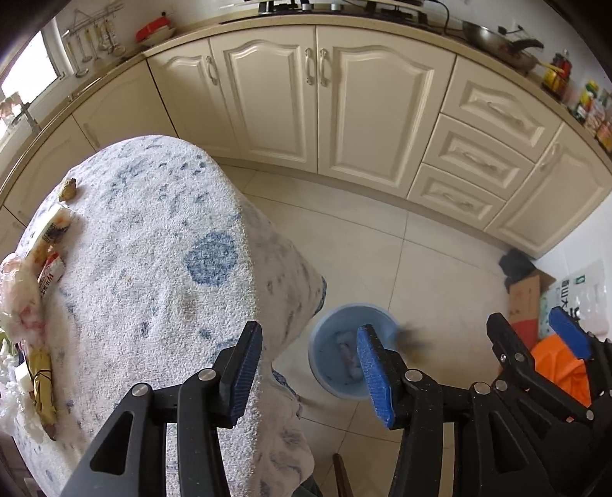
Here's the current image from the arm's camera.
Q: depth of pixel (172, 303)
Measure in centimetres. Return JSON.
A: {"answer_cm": 12.6}
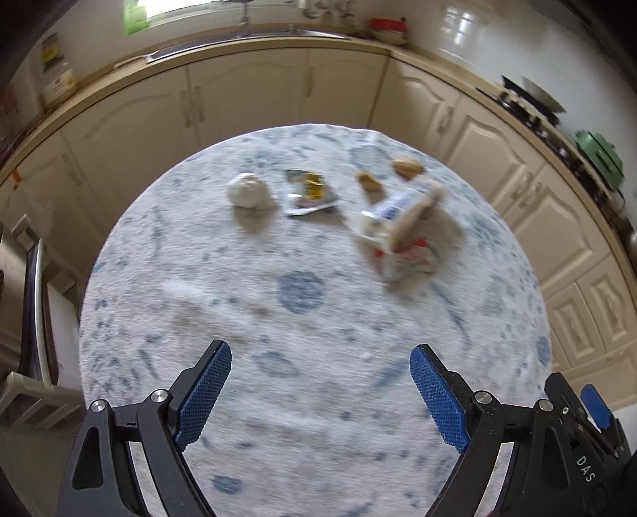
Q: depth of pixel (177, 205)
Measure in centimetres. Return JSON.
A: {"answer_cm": 23.4}
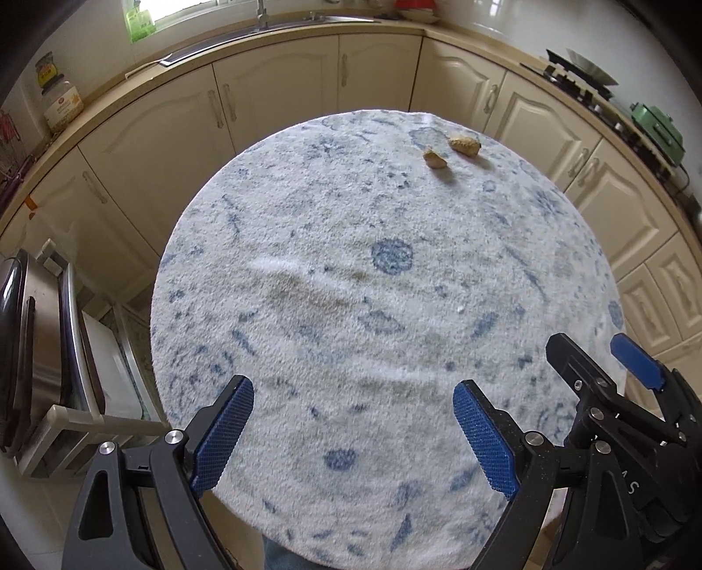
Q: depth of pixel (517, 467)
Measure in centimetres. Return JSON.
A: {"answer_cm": 5.9}
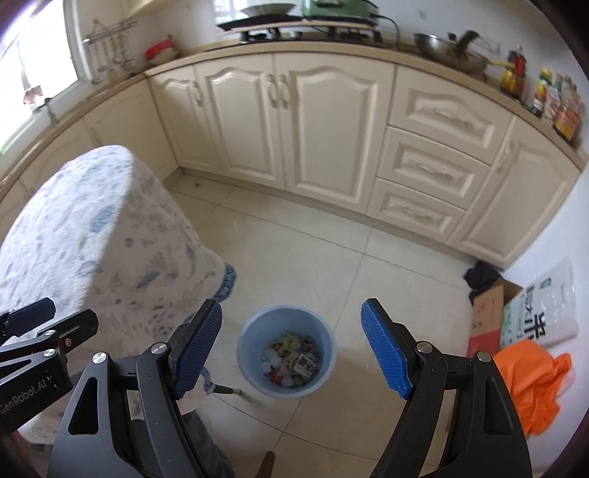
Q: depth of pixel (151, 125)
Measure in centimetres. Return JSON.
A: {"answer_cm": 99.7}
